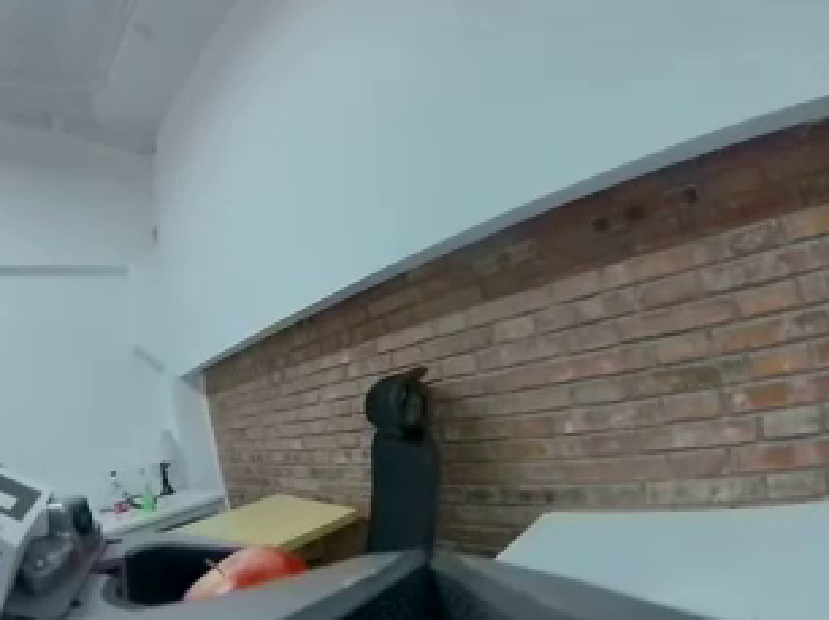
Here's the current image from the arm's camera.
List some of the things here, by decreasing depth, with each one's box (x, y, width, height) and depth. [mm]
1. black office chair: [363, 368, 76, 184], 962 mm
2. red round object: [184, 547, 125, 54], 190 mm

